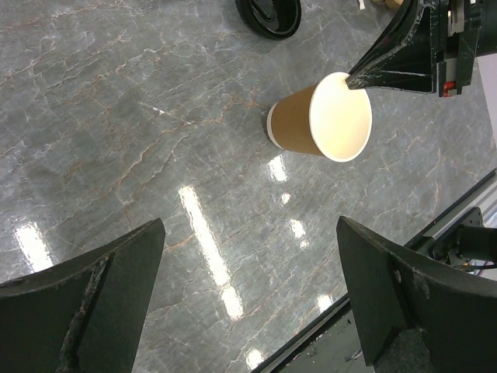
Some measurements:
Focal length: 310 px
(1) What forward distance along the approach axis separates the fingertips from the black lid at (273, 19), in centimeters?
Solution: About 33.4 cm
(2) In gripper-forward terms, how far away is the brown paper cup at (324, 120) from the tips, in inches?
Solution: About 6.5 in
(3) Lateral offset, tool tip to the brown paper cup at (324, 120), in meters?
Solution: Right 0.074 m
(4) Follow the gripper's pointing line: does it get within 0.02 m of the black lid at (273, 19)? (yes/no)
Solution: No
